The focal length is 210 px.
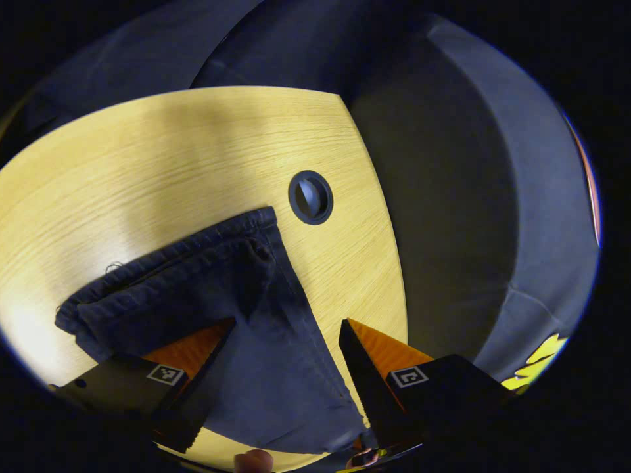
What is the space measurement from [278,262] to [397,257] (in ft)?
0.678

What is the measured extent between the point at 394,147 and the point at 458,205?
102 millimetres

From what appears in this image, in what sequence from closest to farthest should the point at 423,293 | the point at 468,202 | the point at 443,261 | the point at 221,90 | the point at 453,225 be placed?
the point at 221,90 → the point at 468,202 → the point at 453,225 → the point at 443,261 → the point at 423,293

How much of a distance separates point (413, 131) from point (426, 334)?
1.200ft

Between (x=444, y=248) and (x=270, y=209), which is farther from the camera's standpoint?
(x=444, y=248)

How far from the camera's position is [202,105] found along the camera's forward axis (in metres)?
0.121

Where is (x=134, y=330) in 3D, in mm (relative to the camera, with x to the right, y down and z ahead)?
(-111, 67, 81)

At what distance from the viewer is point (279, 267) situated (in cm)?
15.8

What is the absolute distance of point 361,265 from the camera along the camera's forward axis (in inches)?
9.46

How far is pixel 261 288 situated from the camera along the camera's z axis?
146 mm

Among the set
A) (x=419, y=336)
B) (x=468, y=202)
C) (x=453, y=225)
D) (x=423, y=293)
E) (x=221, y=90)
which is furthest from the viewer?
(x=419, y=336)

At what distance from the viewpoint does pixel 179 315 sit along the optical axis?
105mm

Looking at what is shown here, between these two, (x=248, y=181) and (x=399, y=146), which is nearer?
(x=248, y=181)

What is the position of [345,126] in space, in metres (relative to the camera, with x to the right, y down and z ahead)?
(0.042, -0.164, 0.240)

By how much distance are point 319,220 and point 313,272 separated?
0.180 ft

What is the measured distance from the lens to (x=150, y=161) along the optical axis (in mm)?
100

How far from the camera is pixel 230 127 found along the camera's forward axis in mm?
140

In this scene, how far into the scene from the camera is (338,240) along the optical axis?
0.216m

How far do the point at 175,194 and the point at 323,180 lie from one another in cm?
13.5

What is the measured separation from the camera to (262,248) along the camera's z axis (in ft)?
0.482

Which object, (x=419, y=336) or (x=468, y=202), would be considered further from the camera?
(x=419, y=336)

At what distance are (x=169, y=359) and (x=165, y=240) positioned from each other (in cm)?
8.2

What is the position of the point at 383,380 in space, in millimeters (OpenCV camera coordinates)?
(32, 71, 68)
